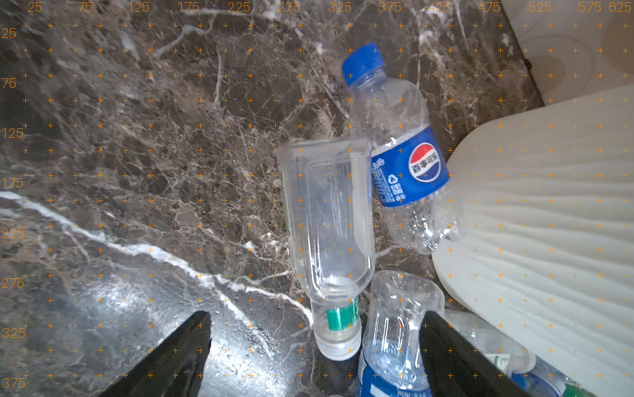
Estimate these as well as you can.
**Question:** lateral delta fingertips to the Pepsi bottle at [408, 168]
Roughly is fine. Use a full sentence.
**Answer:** Taken left-right from the claw, the Pepsi bottle at [408, 168] is located 7 cm right.

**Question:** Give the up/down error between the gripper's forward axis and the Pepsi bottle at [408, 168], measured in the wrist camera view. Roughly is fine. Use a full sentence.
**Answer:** Seen from the wrist camera, the Pepsi bottle at [408, 168] sits off the gripper axis vertically, at 3 cm up.

